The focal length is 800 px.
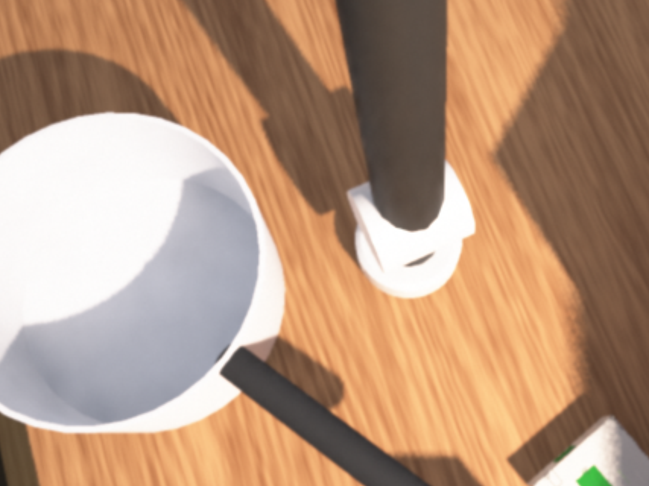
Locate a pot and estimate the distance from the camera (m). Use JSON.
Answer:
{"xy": [134, 296], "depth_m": 0.620}

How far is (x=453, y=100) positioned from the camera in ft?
2.113

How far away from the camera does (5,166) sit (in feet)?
1.781

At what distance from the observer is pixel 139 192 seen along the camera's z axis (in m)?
0.642

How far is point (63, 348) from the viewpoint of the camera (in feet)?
2.018

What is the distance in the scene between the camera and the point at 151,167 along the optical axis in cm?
62.1

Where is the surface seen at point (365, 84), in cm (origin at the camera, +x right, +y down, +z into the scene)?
(1.8, -7.0, 34.8)

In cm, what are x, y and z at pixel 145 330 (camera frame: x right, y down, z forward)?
(-13.0, 6.3, 61.3)

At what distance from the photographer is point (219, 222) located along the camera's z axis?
2.066ft

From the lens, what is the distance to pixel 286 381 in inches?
18.99

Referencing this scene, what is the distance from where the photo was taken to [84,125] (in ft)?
1.785
